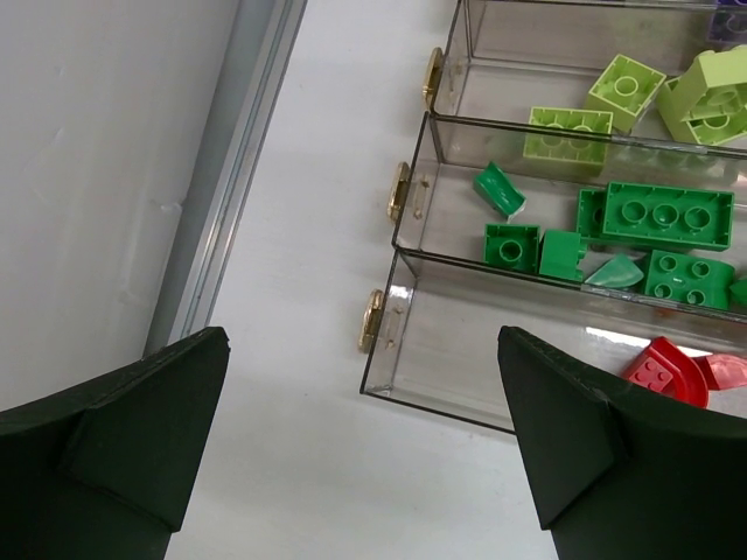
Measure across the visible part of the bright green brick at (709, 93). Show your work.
Actual size ≈ 3.7 cm
Edges: (709, 51), (709, 118)
Size in the image = 118 - 51 = 67 px
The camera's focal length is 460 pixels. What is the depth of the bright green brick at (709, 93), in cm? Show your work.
Distance from the camera = focal length · actual size / size in the image = 460 · 3.7 / 67 = 25.4 cm
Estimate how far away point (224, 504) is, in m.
0.306
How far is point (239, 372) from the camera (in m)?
0.321
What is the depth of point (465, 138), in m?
0.269
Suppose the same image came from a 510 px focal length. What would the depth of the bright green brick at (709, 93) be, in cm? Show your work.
Distance from the camera = focal length · actual size / size in the image = 510 · 3.7 / 67 = 28.2 cm
